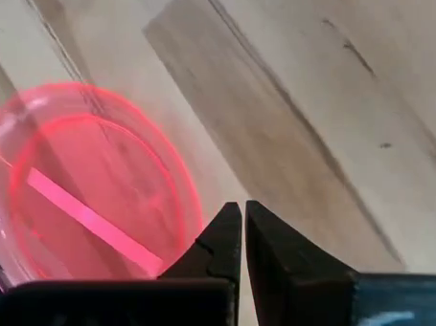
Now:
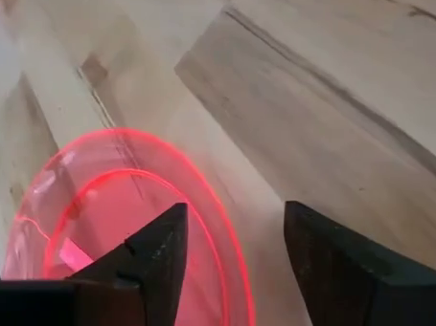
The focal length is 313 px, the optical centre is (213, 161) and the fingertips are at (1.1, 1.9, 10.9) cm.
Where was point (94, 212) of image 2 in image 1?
[59, 148]
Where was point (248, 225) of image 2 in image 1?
[202, 178]
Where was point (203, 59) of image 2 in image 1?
[172, 28]
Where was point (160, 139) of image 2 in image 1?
[129, 101]
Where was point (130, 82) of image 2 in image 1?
[92, 28]
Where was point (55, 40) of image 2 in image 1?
out of view
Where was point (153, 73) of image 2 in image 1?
[119, 26]
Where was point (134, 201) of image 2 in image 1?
[102, 145]
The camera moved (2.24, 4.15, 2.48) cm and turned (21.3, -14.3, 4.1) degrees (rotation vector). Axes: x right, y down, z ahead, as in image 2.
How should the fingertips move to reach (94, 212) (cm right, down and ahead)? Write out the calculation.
Same point in image 1: (59, 148)
Lens distortion: small
Corrected for the turn = (59, 148) rotated by (-21.3, 14.3, -4.1) degrees = (145, 273)
Shift in y = 273 - 212 = 61 px
Pixels from centre = 273 - 161 = 112 px
Depth = (focal length * move down - pixels from centre * move ahead) / shift = (313 * 4.15 - 112 * 2.48) / 61 = (1298.95 - 277.76) / 61 = 1021.19 / 61 = 16.7 cm
Right of the camera = (x - centre x) * depth / focal length = (94 - 213) * 16.7 / 313 = -6.3 cm
Down from the camera = (y - centre y) * depth / focal length = (212 - 161) * 16.7 / 313 = 2.7 cm
Offset = (right, down, depth) - fingertips = (-6.3, 2.7, 16.7) - (1.1, 1.9, 10.9) = (-7.4, 0.8, 5.8) cm
Between the fingers? no
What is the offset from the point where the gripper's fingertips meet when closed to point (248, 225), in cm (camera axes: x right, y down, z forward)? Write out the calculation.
Same point in image 1: (202, 178)
Lens distortion: small
Corrected for the turn = (202, 178) rotated by (-21.3, 14.3, -4.1) degrees = (291, 303)
Shift in y = 303 - 225 = 78 px
Pixels from centre = 303 - 161 = 142 px
Depth = (focal length * move down - pixels from centre * move ahead) / shift = (313 * 4.15 - 142 * 2.48) / 78 = (1298.95 - 352.16) / 78 = 946.79 / 78 = 12.1 cm
Right of the camera = (x - centre x) * depth / focal length = (248 - 213) * 12.1 / 313 = 1.4 cm
Down from the camera = (y - centre y) * depth / focal length = (225 - 161) * 12.1 / 313 = 2.5 cm
Offset = (right, down, depth) - fingertips = (1.4, 2.5, 12.1) - (1.1, 1.9, 10.9) = (0.3, 0.6, 1.2) cm
Between the fingers? maybe
